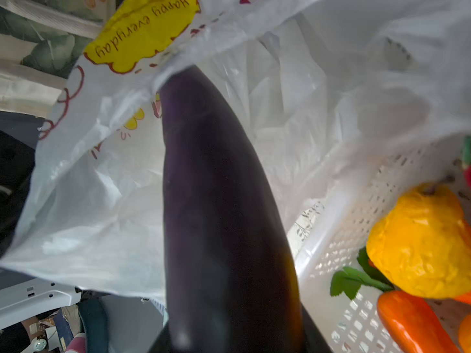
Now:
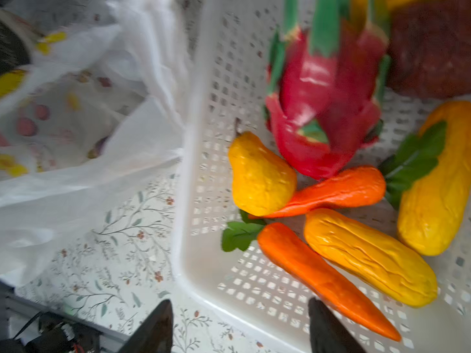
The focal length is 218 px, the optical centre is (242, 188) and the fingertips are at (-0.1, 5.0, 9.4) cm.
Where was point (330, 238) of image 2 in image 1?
out of view
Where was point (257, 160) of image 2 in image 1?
[448, 237]
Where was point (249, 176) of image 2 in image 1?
[426, 254]
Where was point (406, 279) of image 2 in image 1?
out of view
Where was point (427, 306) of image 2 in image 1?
out of view
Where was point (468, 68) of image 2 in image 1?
out of view
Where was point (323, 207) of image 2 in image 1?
out of view
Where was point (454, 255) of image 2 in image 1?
out of view
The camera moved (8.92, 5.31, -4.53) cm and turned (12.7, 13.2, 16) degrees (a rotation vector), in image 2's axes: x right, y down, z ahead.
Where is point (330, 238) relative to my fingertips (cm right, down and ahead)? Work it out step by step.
Match in image 1: out of view, so can't triangulate
Depth by eye: about 19.9 cm
Right of the camera: about 8.0 cm
Down from the camera: about 4.3 cm
From the fingertips = (right, down, depth) - fingertips = (8.0, 4.3, 19.9) - (-0.1, 5.0, 9.4) = (8.1, -0.7, 10.5) cm
If I closed now, would that point be between the fingertips? no
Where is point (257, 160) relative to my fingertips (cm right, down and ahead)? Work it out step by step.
Match in image 1: (448, 237)
Lens distortion: small
With the camera's turn undone = (448, 237) rotated by (-12.7, -13.2, -16) degrees = (386, 231)
Parallax in x = 386 - 257 = 129 px
Pixels from centre = 386 - 242 = 144 px
Depth = (focal length * move right - pixels from centre * move ahead) / parallax = (218 * 8.92 - 144 * (-4.53)) / 129 = (1944.56 - (-652.32)) / 129 = 2596.88 / 129 = 20.1 cm
Right of the camera: about 1.4 cm
Down from the camera: about -2.4 cm
From the fingertips = (right, down, depth) - fingertips = (1.4, -2.4, 20.1) - (-0.1, 5.0, 9.4) = (1.5, -7.4, 10.7) cm
If I closed now, would that point be between the fingertips? no
